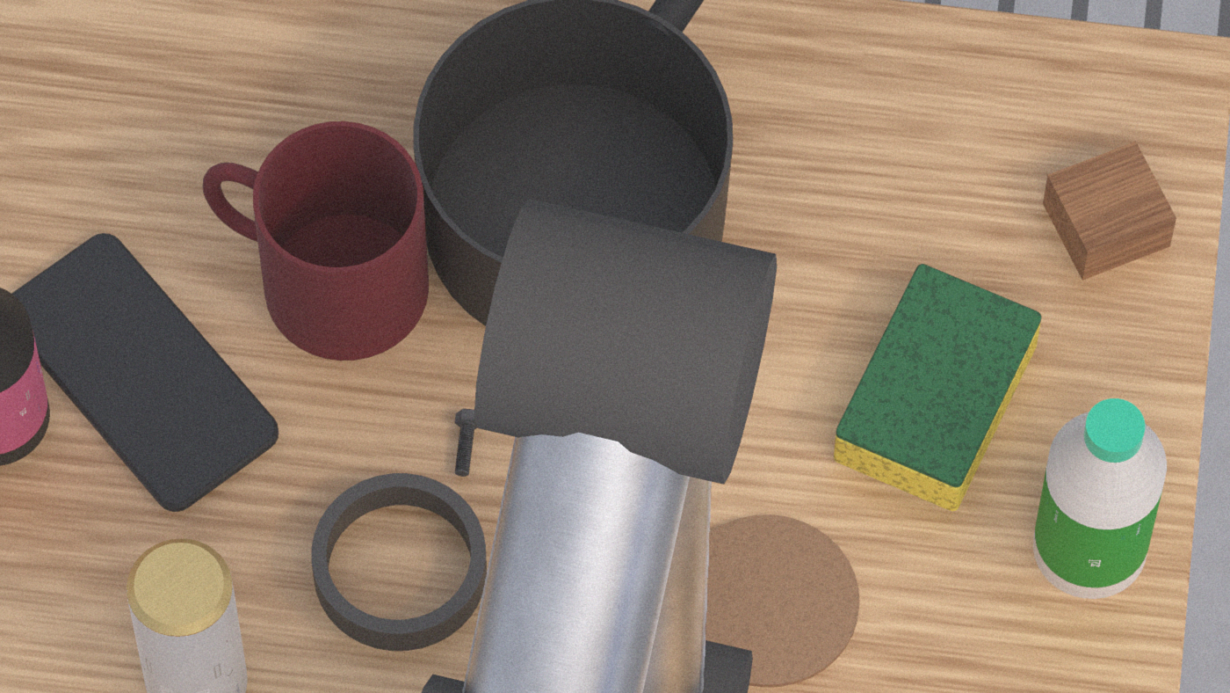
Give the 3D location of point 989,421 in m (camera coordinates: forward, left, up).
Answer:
(2.779, -0.198, -0.040)

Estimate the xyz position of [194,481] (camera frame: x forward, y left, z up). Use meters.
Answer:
(2.795, 0.223, -0.072)

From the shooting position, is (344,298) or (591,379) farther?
(344,298)

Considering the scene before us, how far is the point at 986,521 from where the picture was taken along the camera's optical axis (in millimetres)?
2795

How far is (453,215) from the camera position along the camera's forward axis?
9.412 ft

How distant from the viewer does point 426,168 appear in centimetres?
284.3

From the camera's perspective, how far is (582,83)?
290.3 cm

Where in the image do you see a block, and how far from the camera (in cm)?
(1109,210), 283.7 cm

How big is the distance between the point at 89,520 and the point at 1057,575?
0.514m

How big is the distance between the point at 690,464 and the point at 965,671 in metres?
0.656

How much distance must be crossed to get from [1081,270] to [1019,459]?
0.378 ft

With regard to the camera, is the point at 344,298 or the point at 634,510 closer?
the point at 634,510

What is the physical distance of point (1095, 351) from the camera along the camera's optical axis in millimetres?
2839

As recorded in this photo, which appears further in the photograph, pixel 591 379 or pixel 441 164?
pixel 441 164

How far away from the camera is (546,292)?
211.4 cm

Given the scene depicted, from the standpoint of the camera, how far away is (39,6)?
9.610ft

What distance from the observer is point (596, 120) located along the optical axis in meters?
2.894

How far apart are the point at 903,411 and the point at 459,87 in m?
0.302
